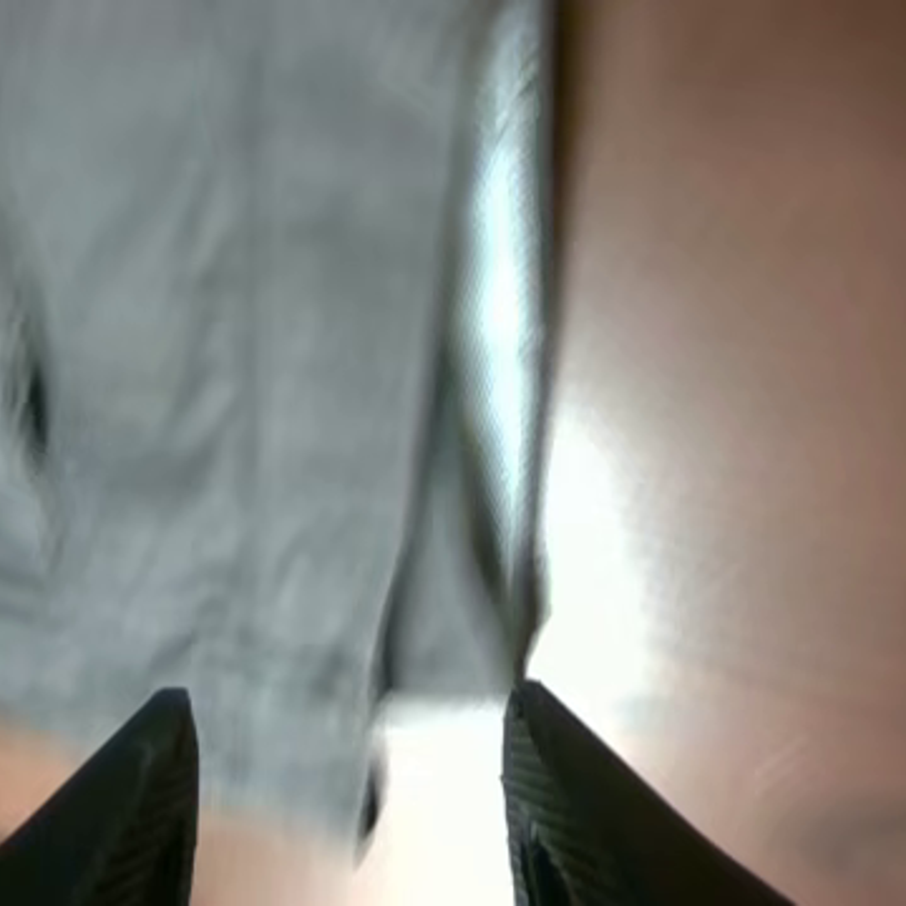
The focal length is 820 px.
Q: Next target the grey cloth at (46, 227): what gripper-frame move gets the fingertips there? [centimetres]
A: left 8.7, up 3.2 and forward 16.6
